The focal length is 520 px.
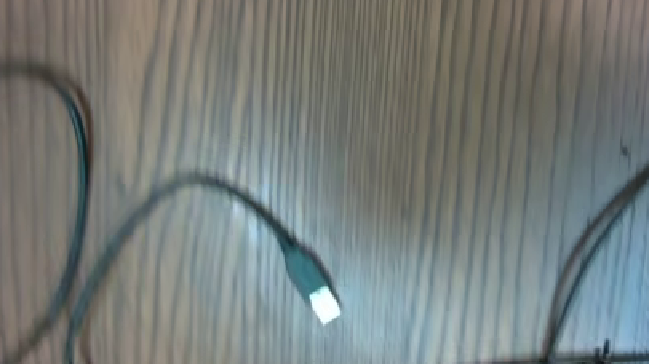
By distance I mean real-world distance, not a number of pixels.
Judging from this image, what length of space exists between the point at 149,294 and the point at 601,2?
28.2 centimetres

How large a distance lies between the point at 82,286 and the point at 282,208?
12.3 centimetres

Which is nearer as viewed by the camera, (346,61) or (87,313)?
(346,61)

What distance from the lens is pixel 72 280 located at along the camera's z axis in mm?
294

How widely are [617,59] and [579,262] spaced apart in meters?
0.105

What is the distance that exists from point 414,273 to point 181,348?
0.137m

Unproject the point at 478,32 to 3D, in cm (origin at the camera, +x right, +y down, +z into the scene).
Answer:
(7.8, -7.5, 26.4)

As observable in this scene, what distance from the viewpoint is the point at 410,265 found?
274 millimetres

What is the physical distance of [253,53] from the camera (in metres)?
0.276

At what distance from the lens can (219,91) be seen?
27.9cm

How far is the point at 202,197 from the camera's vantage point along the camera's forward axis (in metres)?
0.284

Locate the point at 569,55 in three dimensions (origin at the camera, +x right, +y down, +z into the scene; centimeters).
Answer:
(12.4, -6.4, 25.9)

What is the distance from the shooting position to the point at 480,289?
0.271 metres

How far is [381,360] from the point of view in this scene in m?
0.279

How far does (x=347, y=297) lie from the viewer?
10.96 inches

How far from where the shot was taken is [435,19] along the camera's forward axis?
26.6 centimetres

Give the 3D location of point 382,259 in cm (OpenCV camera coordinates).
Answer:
(3.1, 4.2, 27.5)

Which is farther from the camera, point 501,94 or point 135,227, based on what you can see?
point 135,227

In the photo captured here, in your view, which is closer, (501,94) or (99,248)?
(501,94)

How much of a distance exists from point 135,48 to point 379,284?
7.12 inches

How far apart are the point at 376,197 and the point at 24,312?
211mm
